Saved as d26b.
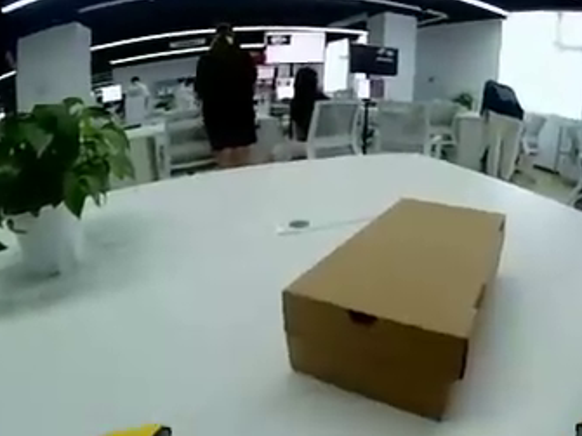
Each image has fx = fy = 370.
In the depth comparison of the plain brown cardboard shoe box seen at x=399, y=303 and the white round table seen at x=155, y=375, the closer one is the plain brown cardboard shoe box.
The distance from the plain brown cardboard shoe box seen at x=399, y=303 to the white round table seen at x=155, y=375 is 0.25 m.
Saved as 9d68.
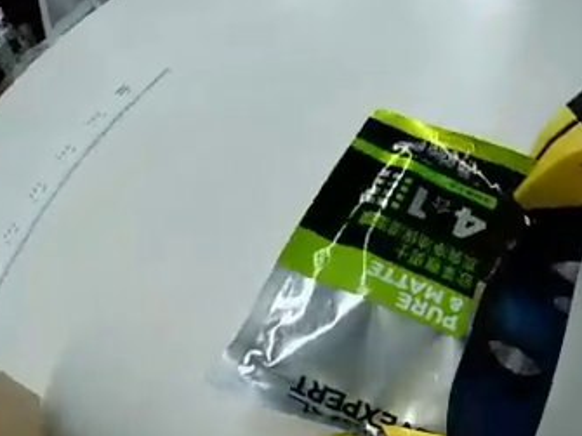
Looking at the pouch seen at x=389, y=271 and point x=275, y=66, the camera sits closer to the pouch seen at x=389, y=271.
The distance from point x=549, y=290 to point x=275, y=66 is 0.24 m.
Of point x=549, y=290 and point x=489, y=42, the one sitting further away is point x=489, y=42.
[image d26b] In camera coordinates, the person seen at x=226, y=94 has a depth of 2.84 m.
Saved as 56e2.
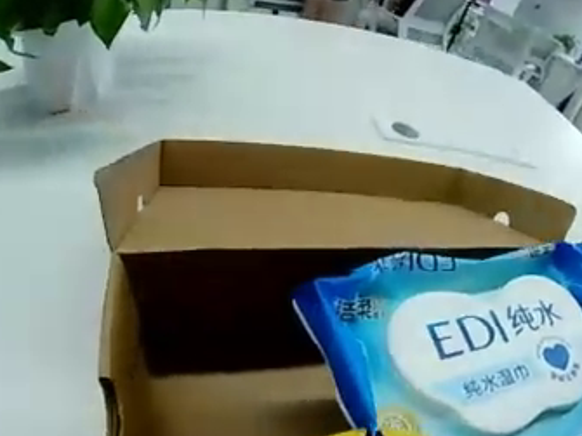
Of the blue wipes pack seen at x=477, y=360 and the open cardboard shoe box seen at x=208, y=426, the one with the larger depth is the open cardboard shoe box.
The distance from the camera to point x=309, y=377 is 0.22 m.
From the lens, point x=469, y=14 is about 2.90 m away.
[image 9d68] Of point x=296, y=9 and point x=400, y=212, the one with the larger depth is point x=296, y=9.
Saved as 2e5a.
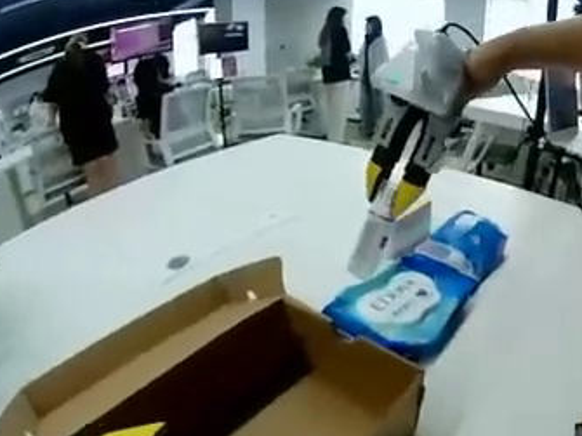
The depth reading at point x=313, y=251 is 0.58 m.
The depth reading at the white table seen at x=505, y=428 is 0.25 m.
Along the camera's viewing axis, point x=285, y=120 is 3.12 m out.
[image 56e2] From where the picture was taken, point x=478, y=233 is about 0.25 m away.
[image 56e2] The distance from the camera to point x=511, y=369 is 0.12 m.
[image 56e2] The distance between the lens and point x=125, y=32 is 0.68 m.
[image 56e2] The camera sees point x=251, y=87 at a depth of 0.52 m.
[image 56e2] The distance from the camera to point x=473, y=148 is 0.51 m.
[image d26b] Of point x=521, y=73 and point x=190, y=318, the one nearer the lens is point x=190, y=318.
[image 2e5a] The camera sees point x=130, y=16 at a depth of 5.56 m.
